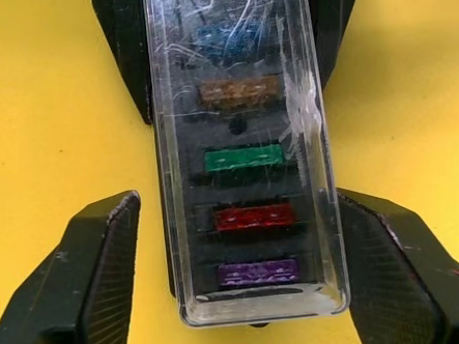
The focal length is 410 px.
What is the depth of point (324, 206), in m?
0.095
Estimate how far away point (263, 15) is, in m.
0.105
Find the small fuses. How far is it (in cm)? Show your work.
Location: (245, 156)
Endpoints: (204, 162), (282, 153)
Size in the image = √((282 − 204)² + (162 − 153)²) = 79 px
Physical size ≈ 1.9 cm
Distance = focal length × physical size ÷ size in the image = 410 × 1.9 ÷ 79 = 9.9 cm
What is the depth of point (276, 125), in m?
0.101
